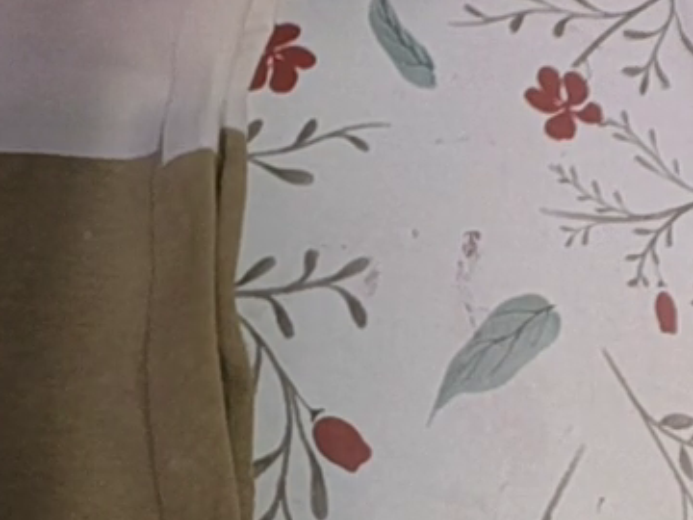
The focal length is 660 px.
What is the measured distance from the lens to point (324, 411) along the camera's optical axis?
0.11 meters

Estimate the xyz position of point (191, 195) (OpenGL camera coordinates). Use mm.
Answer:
(-27, 12, -114)

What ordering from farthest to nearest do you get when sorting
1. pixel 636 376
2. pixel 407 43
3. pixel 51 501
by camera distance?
1. pixel 407 43
2. pixel 636 376
3. pixel 51 501

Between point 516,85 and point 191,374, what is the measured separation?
0.296ft

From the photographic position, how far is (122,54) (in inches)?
4.95

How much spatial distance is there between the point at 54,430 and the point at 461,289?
0.246ft

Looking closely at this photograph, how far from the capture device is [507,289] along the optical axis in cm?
12.0

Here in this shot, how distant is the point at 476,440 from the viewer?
0.359 ft

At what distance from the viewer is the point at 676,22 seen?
0.15 m

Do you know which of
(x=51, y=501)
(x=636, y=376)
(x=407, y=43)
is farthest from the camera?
(x=407, y=43)

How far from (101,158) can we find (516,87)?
87 mm

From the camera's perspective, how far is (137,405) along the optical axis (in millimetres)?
101

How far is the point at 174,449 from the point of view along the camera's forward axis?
99mm

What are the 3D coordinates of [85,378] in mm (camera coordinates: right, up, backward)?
(-43, -20, -101)

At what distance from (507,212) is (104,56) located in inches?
3.42

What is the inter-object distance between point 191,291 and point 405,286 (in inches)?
1.49

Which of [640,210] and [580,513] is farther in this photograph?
[640,210]

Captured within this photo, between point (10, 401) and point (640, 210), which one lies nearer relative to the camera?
point (10, 401)

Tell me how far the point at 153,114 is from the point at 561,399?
0.306ft

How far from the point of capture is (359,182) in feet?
0.41

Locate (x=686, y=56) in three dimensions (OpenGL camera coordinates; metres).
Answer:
(0.087, 0.052, -0.147)

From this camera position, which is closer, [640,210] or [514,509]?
[514,509]

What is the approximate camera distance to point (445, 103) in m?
0.13
